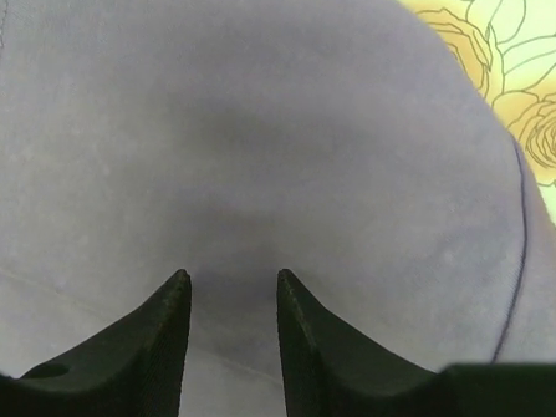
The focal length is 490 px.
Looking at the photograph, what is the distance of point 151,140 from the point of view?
149 mm

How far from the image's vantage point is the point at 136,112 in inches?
5.81

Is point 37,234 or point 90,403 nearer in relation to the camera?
point 90,403

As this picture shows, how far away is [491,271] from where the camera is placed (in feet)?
0.473

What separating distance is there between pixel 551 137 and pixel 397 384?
13.3cm

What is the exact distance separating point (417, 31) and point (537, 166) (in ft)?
0.177

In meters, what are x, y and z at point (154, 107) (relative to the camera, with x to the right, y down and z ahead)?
(-0.038, -0.031, 0.147)

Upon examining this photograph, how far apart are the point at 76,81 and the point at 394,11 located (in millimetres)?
95

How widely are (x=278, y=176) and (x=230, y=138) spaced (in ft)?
0.060

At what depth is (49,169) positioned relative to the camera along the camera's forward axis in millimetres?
152

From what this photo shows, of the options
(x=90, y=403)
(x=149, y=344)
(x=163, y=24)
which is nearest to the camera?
(x=90, y=403)

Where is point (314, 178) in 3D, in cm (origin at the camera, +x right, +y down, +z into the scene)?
(1.0, -0.9, 14.8)

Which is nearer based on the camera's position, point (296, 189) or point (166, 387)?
point (166, 387)

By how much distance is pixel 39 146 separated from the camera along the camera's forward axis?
15.1 centimetres

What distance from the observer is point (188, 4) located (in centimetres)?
13.9

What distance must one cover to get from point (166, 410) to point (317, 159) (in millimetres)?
83

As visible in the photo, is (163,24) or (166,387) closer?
(166,387)

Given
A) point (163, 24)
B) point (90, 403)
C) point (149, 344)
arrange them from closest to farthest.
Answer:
point (90, 403) < point (149, 344) < point (163, 24)

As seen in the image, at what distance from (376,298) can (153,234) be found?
73 millimetres

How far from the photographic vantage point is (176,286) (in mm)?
125

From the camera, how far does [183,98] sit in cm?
14.6

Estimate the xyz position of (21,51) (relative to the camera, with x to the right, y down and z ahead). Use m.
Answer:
(-0.079, -0.049, 0.145)

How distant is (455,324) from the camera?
14.8cm
